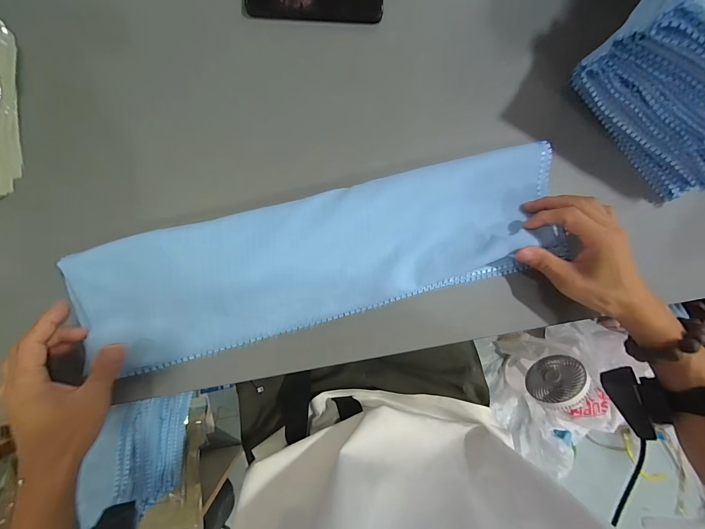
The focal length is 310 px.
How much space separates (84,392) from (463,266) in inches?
16.01

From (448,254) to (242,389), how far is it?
37.3 centimetres

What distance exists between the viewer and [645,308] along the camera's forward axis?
306 mm

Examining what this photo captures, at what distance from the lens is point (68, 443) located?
0.274 m

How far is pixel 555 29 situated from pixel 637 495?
4.848 ft

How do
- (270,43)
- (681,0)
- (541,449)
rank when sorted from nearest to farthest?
(681,0)
(270,43)
(541,449)

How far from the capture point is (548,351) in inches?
39.20

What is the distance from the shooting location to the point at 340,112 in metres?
0.434

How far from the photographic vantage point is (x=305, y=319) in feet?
1.160

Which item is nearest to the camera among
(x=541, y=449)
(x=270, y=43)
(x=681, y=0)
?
(x=681, y=0)

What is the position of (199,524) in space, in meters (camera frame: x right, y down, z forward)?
(-0.307, 0.520, 0.619)

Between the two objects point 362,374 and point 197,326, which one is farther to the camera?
point 362,374

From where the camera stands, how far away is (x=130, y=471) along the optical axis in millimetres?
484

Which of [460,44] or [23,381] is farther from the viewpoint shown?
[460,44]

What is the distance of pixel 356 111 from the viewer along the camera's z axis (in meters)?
0.434

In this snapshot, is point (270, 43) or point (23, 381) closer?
point (23, 381)

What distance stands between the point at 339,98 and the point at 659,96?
14.25 inches

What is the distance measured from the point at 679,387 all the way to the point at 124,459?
2.358ft

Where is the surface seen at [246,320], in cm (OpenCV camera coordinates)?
(-11.7, 6.2, 34.1)

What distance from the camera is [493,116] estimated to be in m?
0.401

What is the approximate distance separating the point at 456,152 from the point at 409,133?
70mm

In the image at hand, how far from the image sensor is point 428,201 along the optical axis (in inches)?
14.09

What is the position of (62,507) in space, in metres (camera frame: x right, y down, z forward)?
(-0.256, 0.214, 0.272)
